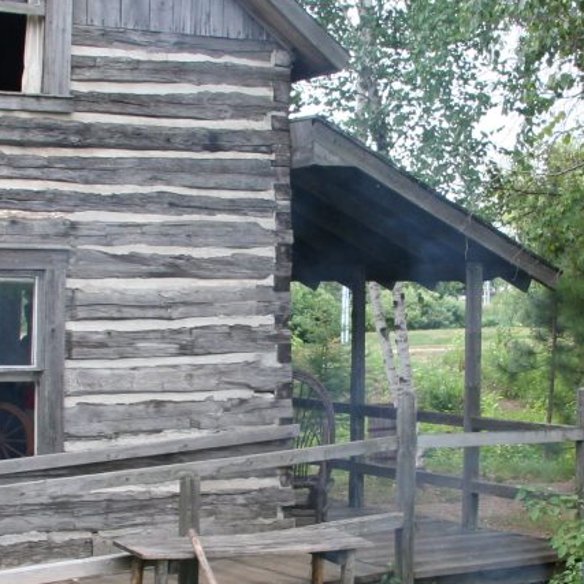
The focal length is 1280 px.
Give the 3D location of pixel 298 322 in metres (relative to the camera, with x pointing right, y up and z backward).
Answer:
(0.16, -0.67, -28.16)

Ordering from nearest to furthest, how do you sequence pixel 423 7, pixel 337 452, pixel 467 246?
1. pixel 337 452
2. pixel 467 246
3. pixel 423 7

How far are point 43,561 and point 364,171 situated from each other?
171 inches

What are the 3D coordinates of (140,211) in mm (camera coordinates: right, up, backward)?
(-1297, 686, -11045)

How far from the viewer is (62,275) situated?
10.7 meters

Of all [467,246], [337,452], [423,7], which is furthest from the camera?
[423,7]

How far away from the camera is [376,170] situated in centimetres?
1136

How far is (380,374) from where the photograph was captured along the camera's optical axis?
102ft

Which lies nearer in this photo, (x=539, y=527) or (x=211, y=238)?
(x=211, y=238)

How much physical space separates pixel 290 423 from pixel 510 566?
7.62 ft

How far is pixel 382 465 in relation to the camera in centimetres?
1419

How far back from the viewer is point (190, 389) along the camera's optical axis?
1113 centimetres

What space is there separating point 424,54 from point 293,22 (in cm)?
851

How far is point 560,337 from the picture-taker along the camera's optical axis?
45.1 feet

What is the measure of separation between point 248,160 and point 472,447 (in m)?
3.38

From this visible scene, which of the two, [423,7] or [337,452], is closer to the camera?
[337,452]

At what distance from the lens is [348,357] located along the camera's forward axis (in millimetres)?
27269

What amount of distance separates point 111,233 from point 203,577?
3.03m

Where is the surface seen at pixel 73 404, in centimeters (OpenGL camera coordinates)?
(-182, -94, -1067)

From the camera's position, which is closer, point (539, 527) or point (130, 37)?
point (130, 37)

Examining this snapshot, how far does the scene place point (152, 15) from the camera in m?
11.2

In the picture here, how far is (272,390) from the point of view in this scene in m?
11.4

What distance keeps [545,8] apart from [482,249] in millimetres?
2420
